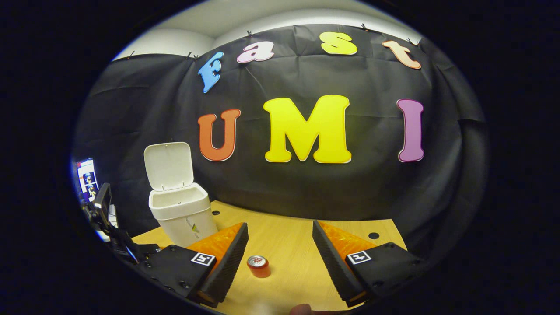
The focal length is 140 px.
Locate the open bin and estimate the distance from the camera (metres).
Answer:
(181,212), 0.290 metres

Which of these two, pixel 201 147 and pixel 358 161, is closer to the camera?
pixel 358 161

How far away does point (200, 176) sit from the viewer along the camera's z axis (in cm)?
77.4

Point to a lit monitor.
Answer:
[86,179]

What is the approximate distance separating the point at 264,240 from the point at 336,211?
13.74 inches

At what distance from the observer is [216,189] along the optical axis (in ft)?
2.458

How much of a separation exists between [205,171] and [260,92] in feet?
1.907

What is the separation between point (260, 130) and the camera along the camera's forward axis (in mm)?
604

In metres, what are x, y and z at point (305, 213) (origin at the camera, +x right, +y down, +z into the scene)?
(0.121, 0.282, 0.625)

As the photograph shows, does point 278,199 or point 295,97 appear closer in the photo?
point 295,97

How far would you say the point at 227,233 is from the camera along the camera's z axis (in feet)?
0.374

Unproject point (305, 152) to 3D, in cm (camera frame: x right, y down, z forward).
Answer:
(10.0, -4.2, 54.8)

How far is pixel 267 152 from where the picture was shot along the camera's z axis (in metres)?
0.605

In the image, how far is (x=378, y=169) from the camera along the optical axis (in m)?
0.459

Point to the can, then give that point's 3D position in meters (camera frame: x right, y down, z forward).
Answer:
[258, 265], at (-0.057, 0.312, 0.268)

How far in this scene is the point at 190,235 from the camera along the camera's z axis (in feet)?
1.009

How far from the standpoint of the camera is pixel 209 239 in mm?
97

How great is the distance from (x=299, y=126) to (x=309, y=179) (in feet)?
0.806

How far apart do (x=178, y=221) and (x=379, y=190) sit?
73.4cm

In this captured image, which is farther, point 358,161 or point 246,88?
point 246,88
